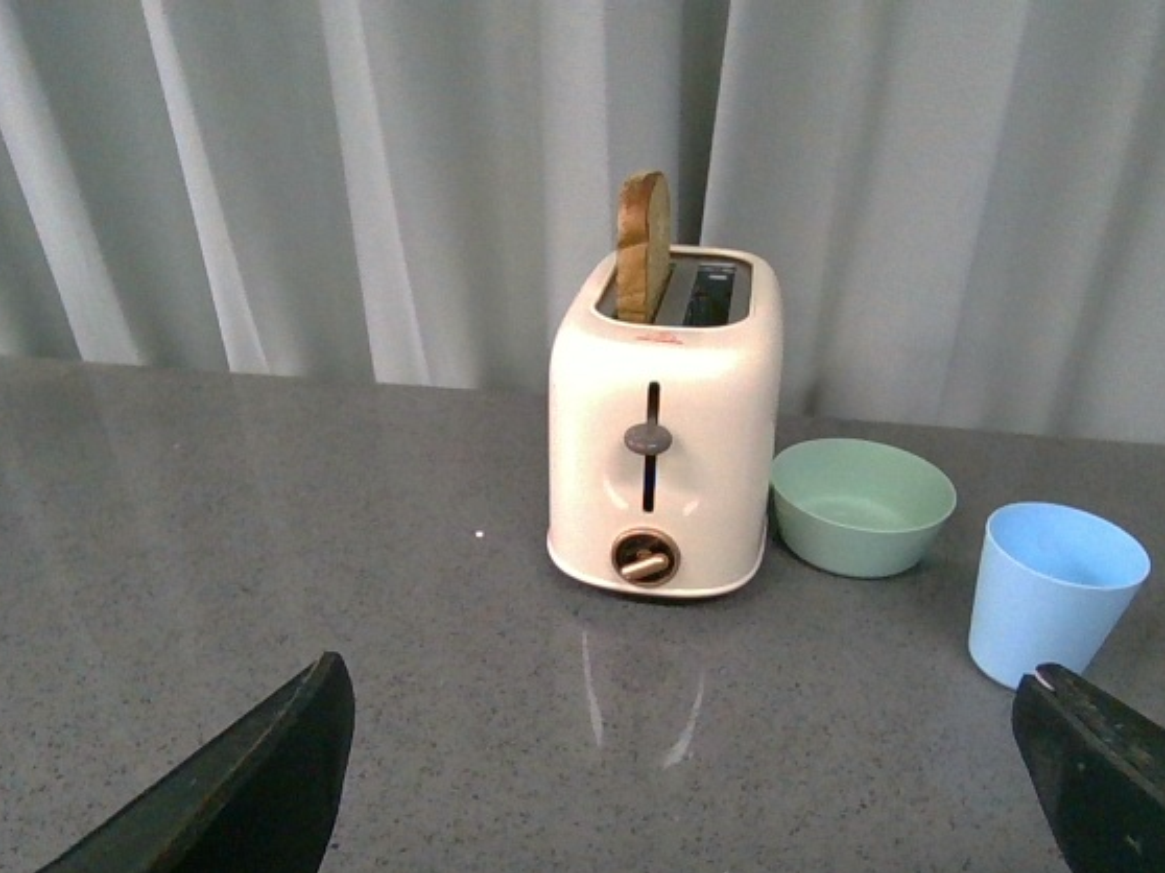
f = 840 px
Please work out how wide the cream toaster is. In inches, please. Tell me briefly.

Best guess: 5 inches.

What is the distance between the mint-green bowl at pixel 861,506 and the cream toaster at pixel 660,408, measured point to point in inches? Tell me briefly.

~9 inches

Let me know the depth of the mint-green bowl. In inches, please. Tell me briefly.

Roughly 24 inches from the viewpoint.

